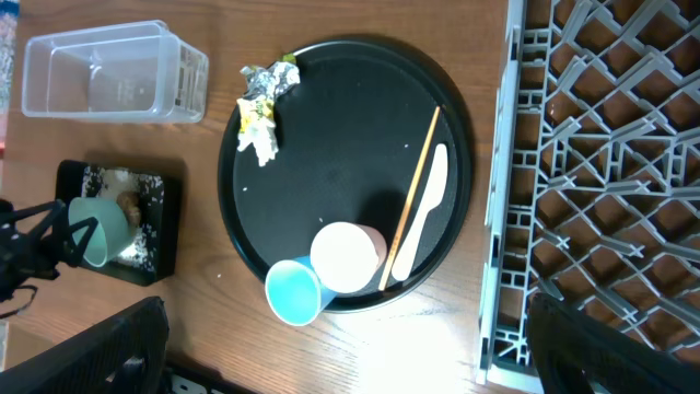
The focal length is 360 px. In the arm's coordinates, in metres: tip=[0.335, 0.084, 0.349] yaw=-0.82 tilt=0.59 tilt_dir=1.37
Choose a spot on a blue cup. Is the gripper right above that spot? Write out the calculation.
Blue cup: at (300, 297)
Going straight down, the gripper lands at: (454, 236)
Gap right in the picture: about -0.174 m
Gap up in the picture: about -0.073 m
Picture right, in the arm's axes = (cos(yaw), sin(yaw)) = (cos(-0.82), sin(-0.82)) = (0.682, -0.731)
Picture up, in the arm's axes = (-sin(yaw), cos(yaw)) = (0.731, 0.682)
Move = gap right * picture right + gap up * picture up = -0.174 * (0.682, -0.731) + (-0.073) * (0.731, 0.682) = (-0.172, 0.077) m
New position = tip + move = (0.335, 0.084) + (-0.172, 0.077) = (0.163, 0.161) m
Length of the move = sqrt((-0.172)^2 + 0.077^2) = 0.188 m
Lined up (within 0.02 m)? 0.188 >= 0.02, so no
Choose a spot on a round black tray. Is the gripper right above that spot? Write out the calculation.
Round black tray: at (353, 115)
Going straight down, the gripper lands at: (454, 236)
Gap right in the picture: about -0.129 m
Gap up in the picture: about 0.158 m
Picture right, in the arm's axes = (cos(yaw), sin(yaw)) = (cos(-0.82), sin(-0.82)) = (0.682, -0.731)
Picture up, in the arm's axes = (-sin(yaw), cos(yaw)) = (0.731, 0.682)
Move = gap right * picture right + gap up * picture up = -0.129 * (0.682, -0.731) + 0.158 * (0.731, 0.682) = (0.028, 0.202) m
New position = tip + move = (0.335, 0.084) + (0.028, 0.202) = (0.363, 0.286) m
Length of the move = sqrt(0.028^2 + 0.202^2) = 0.204 m
Lined up (within 0.02 m)? 0.204 >= 0.02, so no
